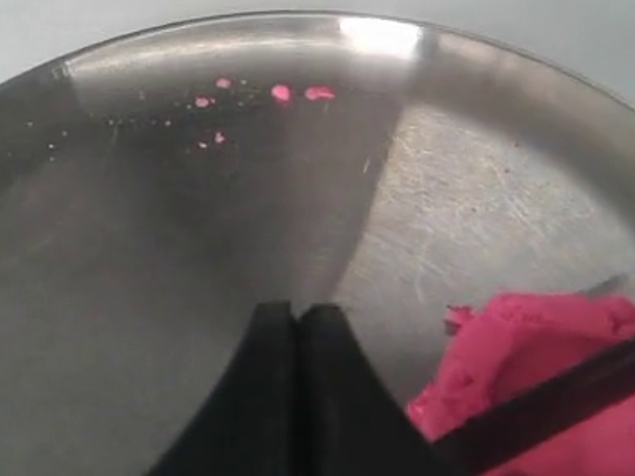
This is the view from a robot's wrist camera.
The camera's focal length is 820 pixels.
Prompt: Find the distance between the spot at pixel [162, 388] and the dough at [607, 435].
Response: about 4.0 in

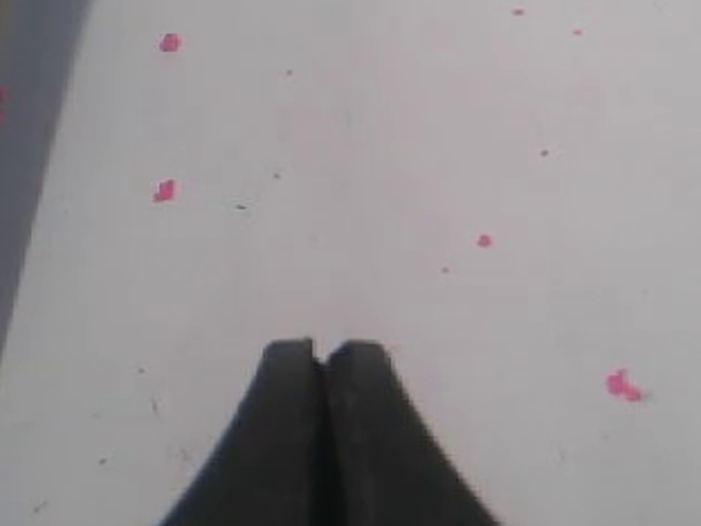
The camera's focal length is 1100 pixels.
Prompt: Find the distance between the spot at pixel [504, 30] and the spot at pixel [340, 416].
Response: about 10.8 in

